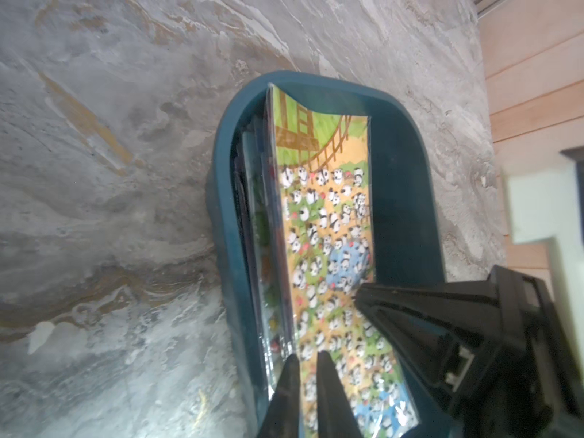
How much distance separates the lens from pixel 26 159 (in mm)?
119

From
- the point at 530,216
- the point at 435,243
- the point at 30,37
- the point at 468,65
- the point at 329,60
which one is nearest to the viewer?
the point at 530,216

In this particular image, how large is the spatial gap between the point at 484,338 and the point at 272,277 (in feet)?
0.36

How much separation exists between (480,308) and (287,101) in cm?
14.6

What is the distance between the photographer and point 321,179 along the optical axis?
0.14 metres

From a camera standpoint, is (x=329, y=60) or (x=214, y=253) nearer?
(x=214, y=253)

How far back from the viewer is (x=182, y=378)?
0.468ft

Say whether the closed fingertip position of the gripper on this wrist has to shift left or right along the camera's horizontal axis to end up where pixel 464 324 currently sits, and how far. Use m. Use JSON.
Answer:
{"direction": "right", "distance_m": 0.084}

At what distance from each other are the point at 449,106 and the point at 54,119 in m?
0.43

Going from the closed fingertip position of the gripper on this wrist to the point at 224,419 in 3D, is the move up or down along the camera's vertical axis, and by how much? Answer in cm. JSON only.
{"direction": "down", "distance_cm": 6.4}

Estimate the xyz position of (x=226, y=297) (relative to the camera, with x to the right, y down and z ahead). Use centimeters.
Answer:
(-4.1, 4.7, 15.8)

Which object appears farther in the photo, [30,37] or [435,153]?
[435,153]

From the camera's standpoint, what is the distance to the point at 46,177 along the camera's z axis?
122 millimetres

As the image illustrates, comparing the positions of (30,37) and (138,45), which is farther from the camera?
(138,45)

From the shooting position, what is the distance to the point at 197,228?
0.504 ft

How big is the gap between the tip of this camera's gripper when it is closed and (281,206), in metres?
0.07

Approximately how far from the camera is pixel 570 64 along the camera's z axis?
15.21 inches

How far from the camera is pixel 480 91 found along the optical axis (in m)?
0.42

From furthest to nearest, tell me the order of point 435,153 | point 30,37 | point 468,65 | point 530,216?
1. point 468,65
2. point 435,153
3. point 30,37
4. point 530,216

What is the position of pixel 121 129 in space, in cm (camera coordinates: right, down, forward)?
(-9.0, -4.5, 13.8)

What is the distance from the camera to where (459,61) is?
38.2 cm

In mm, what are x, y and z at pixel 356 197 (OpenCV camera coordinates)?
(43, -13, 160)

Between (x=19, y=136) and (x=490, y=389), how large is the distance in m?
0.25

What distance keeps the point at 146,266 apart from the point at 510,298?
20.2 centimetres

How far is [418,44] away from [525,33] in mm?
300

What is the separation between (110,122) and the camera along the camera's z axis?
13.6cm

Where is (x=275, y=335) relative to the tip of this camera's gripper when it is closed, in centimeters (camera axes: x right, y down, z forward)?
(-1.5, 0.5, 3.5)
